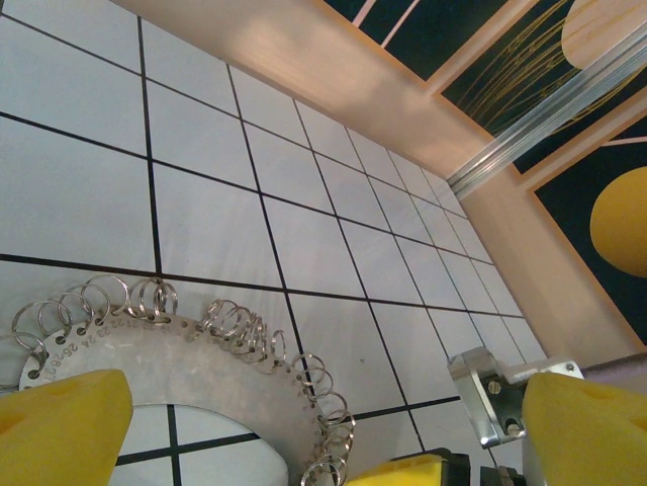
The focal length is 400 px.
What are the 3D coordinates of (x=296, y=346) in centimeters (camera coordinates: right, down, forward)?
(-1.8, 7.3, 28.7)

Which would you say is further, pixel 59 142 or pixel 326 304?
pixel 326 304

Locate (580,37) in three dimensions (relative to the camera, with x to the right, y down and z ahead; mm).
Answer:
(409, -326, 624)

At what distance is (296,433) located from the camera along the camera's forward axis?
0.24 m

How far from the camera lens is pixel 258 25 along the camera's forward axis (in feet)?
1.52

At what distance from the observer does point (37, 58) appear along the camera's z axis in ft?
0.92

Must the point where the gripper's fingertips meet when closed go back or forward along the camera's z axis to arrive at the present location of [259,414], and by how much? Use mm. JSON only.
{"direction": "forward", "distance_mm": 143}

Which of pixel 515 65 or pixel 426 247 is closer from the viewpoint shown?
pixel 426 247

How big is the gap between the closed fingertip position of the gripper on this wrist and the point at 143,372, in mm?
151

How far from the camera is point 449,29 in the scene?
0.55 meters

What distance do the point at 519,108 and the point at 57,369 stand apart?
788 millimetres

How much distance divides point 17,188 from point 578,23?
740mm

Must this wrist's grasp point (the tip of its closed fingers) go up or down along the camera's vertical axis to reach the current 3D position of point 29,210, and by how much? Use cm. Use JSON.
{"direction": "up", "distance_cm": 5.3}

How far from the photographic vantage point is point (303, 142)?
47.6 cm

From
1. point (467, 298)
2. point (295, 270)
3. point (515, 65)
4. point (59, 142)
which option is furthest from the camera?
point (515, 65)

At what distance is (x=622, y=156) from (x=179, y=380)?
758mm

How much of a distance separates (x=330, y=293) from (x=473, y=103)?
1.652 ft

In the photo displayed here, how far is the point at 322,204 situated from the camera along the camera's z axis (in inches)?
16.80

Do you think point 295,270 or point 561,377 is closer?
point 561,377

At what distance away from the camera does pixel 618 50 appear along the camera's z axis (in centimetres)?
65.9

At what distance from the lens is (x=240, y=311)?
0.27 m

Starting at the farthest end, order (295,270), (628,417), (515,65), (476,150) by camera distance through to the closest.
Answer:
(476,150)
(515,65)
(295,270)
(628,417)

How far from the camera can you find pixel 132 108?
313mm

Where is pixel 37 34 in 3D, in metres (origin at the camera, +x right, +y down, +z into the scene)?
(-0.208, -0.154, 0.291)

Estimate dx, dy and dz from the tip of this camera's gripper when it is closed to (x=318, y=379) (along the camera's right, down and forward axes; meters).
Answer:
(-0.003, 0.061, 0.190)

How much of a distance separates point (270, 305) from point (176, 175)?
122 millimetres

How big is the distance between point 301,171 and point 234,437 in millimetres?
286
